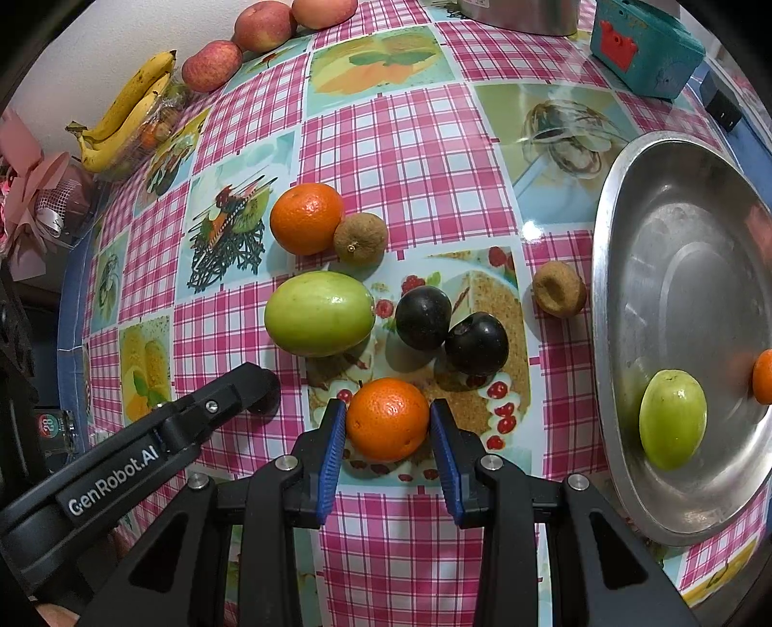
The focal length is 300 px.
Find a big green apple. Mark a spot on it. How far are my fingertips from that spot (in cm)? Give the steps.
Where the fingertips would meet: pixel (387, 413), depth: about 12.9 cm
Big green apple: pixel (320, 312), depth: about 11.9 cm
Ahead = object depth - fingertip depth = 11.9 - 12.9 = -1.0 cm
Right of the fingertips: about -2.7 cm
Down from the fingertips: about -4.4 cm
Total distance = sqrt(ahead^2 + right^2 + down^2) = sqrt((-1.0)^2 + (-2.7)^2 + (-4.4)^2) = 5.3 cm
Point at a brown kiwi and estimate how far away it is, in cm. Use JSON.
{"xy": [361, 238], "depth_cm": 12.9}
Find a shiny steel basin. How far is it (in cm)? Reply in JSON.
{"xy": [623, 270], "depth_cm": 11.0}
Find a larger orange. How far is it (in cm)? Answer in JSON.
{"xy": [305, 218], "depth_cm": 13.0}
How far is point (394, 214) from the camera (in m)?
0.15
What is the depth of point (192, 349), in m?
0.18
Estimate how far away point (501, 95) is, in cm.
13.7
